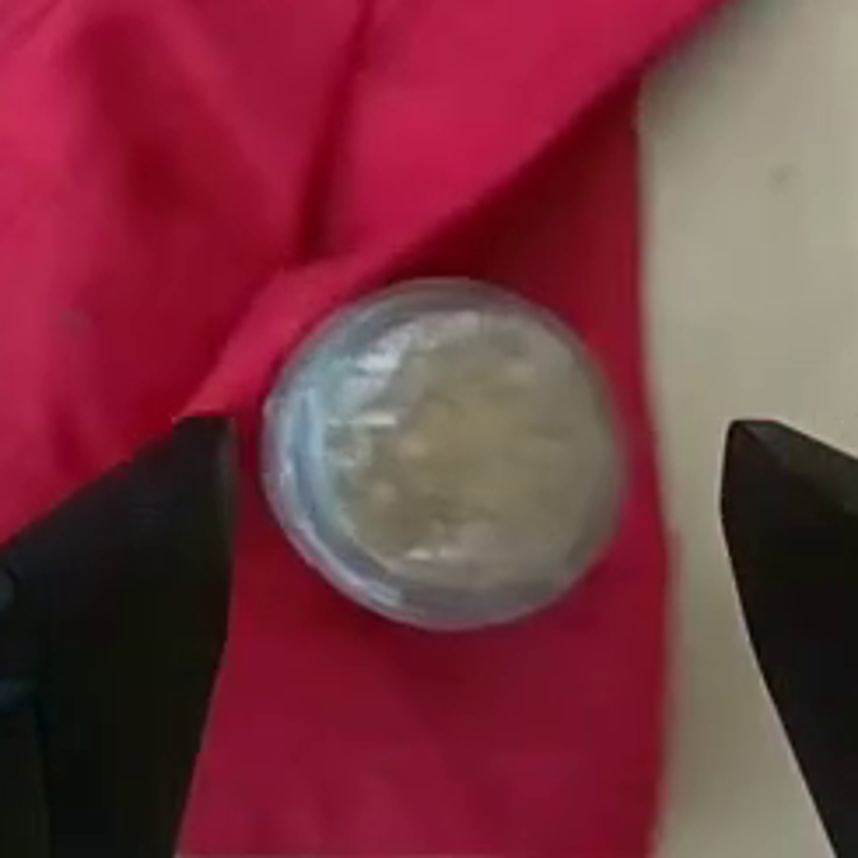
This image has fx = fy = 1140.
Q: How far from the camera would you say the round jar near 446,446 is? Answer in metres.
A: It's 0.124 m away.
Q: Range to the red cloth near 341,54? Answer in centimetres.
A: It's about 18.1 cm away.
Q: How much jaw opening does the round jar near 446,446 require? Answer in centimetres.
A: Approximately 4.1 cm.
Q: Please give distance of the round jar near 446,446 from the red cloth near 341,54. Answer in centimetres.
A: About 7.9 cm, straight-line.
